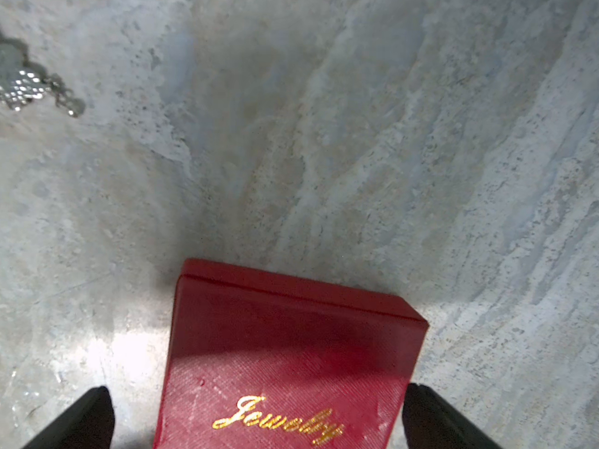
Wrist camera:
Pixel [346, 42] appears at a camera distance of 105 millimetres.
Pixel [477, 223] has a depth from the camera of 130 millimetres.
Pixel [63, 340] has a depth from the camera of 102 millimetres.
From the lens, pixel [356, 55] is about 106 millimetres away.
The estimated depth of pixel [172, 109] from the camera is 96 millimetres.
